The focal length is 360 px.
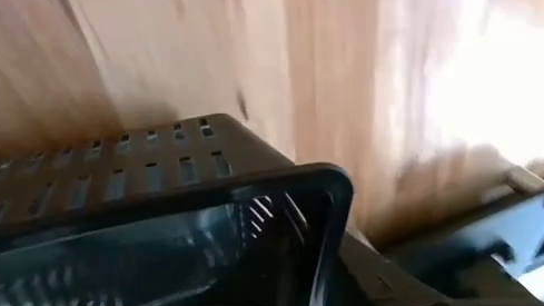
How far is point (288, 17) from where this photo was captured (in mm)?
141

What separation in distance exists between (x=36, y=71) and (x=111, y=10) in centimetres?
3.4

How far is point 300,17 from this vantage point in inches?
5.62

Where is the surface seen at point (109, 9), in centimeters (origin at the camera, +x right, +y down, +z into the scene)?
(-5.4, -4.8, 12.1)

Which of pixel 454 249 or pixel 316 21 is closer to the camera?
pixel 316 21

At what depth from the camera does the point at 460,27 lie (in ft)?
0.554

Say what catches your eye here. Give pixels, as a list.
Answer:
- black latticed basket [126, 177]

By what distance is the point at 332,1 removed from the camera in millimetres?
143

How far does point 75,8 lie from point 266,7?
0.213ft

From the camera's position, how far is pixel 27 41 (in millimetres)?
119

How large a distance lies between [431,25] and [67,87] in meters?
0.151

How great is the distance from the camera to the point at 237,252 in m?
0.177

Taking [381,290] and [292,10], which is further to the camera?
[292,10]

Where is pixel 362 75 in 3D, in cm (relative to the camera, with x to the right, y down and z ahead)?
(4.0, -3.5, 16.6)

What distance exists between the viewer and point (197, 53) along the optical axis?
0.138 m

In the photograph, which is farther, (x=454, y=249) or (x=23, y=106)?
(x=454, y=249)

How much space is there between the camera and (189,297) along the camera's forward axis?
0.185m

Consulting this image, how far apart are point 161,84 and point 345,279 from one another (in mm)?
103
